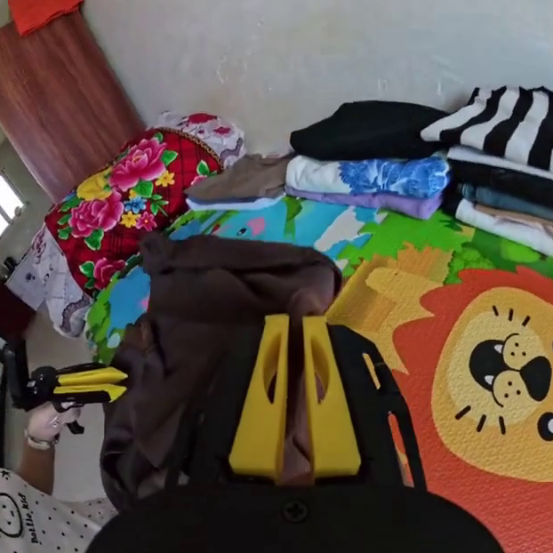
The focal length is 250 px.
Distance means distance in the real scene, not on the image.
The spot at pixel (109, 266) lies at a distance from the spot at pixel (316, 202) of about 820 mm.
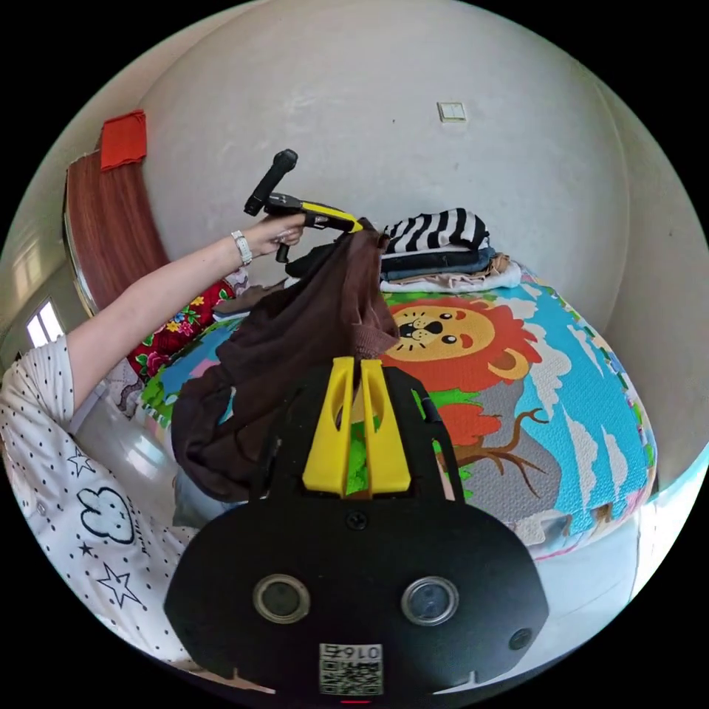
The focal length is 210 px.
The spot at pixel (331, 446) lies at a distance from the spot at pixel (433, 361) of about 421 mm.
